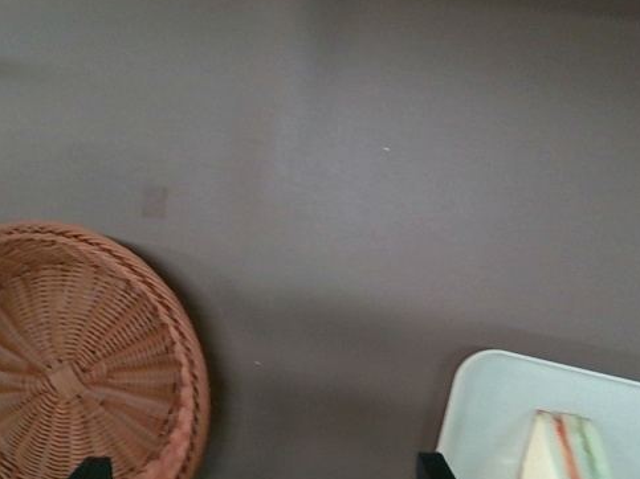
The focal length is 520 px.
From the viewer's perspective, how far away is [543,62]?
447 mm

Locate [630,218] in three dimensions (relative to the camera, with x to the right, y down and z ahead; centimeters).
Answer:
(25.8, -1.6, 43.9)

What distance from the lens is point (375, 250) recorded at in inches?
18.00

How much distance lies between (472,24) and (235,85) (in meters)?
0.21

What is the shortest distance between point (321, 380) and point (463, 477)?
15.1 cm

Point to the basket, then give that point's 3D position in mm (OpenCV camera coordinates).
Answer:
[51,379], at (-256, 133, 469)

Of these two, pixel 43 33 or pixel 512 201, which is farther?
pixel 43 33

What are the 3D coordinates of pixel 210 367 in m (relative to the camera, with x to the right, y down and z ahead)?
(-0.103, 0.120, 0.469)

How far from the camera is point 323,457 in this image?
18.12 inches

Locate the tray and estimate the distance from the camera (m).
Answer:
(481, 424), 0.444 m

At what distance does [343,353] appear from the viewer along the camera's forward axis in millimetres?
459

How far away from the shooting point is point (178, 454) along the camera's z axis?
1.399 ft

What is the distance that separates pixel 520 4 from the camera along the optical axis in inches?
17.69

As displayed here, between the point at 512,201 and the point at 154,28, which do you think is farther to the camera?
the point at 154,28

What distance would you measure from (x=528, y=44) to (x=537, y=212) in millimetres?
141

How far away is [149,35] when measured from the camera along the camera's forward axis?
47.8 cm

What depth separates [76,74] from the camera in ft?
1.59

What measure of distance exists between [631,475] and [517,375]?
0.13 metres
